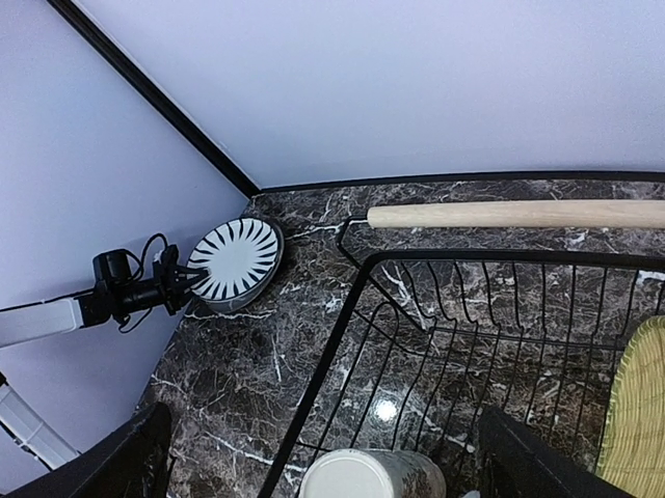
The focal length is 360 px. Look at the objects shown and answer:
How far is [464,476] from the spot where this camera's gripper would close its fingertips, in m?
0.31

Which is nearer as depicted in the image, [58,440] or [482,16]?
[482,16]

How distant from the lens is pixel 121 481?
0.06 metres

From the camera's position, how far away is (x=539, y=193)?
1.417ft

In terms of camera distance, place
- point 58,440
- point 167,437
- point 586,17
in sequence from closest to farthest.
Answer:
1. point 167,437
2. point 586,17
3. point 58,440

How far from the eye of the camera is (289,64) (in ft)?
1.69

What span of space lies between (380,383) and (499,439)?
360 mm

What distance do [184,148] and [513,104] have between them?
0.72 metres

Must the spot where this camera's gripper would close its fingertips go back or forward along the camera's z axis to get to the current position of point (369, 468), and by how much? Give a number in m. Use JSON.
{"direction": "forward", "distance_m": 0.117}

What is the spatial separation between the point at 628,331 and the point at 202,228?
2.820 feet

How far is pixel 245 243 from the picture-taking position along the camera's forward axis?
73.5 cm

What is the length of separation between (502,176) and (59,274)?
834 millimetres

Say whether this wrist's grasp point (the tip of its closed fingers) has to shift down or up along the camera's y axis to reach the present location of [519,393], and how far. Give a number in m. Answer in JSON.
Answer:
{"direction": "down", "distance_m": 0.100}

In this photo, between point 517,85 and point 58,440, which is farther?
point 58,440

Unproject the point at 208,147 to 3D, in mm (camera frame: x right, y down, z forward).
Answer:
(-283, -252, 826)

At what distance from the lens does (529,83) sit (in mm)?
362

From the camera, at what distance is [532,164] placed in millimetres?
465

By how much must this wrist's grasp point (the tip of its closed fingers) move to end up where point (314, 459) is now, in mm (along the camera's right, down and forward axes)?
(-11, 215, 307)

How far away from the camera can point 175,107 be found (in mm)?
747

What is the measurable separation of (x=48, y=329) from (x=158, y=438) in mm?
552

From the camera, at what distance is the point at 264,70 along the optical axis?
54.3 centimetres

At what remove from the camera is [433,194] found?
1.797 feet

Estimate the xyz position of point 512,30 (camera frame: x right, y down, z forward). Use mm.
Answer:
(218, -252, 315)

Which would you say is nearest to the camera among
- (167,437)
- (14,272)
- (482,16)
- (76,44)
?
(167,437)

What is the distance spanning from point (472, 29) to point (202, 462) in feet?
2.39

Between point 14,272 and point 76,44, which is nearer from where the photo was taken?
point 14,272

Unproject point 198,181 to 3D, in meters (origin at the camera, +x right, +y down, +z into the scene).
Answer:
(-0.307, -0.170, 0.835)
